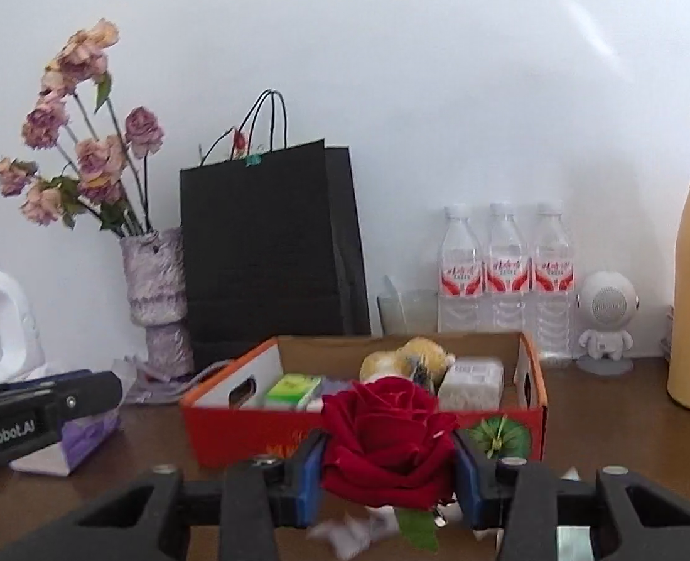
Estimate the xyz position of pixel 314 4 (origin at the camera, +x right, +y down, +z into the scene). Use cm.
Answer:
(-5.8, -44.2, 65.2)

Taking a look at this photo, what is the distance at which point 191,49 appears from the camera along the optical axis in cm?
73.3

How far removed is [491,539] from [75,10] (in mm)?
1219

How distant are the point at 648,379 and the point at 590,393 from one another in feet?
0.31

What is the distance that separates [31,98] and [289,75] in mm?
726

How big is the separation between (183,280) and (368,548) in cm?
53.7

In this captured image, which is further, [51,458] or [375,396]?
[51,458]

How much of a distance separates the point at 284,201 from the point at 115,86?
1.706 feet

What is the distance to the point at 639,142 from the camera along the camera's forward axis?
532mm

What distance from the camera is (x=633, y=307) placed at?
0.51 m

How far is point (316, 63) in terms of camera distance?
2.184 ft

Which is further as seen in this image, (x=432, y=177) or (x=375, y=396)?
(x=432, y=177)

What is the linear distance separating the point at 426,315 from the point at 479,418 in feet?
1.01

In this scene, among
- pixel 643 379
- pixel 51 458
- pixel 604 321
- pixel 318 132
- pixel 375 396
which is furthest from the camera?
pixel 318 132

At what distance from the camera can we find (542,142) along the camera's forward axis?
1.901 feet

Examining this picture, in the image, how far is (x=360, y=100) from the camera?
2.145ft

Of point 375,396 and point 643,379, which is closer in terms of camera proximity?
point 375,396

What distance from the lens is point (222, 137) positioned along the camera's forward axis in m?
0.68

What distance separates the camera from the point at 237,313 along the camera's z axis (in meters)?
0.65

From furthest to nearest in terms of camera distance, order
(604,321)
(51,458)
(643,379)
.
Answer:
(604,321), (643,379), (51,458)

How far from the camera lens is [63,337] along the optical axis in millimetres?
953

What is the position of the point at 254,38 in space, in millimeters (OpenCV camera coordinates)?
(-156, -403, 692)

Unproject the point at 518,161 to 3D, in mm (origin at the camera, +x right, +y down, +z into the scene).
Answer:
(233, -167, 594)
